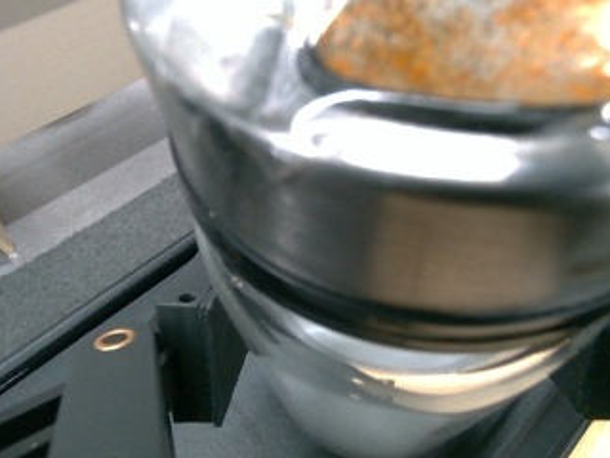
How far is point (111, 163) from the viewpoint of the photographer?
65.55 inches

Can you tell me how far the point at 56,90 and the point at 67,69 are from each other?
2.79 inches

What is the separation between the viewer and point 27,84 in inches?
47.71

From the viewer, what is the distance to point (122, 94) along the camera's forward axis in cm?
191.4

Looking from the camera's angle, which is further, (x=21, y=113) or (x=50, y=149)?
(x=50, y=149)

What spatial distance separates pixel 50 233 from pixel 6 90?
0.503 metres

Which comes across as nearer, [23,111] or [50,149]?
[23,111]

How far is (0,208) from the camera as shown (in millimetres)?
1576

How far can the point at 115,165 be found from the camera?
5.439 feet

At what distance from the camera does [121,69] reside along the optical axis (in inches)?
54.04

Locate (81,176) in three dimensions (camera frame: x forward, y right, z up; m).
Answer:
(1.639, -0.850, 0.201)

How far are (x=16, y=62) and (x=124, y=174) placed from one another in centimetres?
52.5

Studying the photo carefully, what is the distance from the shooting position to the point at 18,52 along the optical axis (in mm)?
1157

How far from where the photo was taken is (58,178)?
1645mm

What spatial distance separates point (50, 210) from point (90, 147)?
1.049 ft

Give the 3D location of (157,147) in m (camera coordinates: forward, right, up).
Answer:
(1.692, -0.583, 0.324)

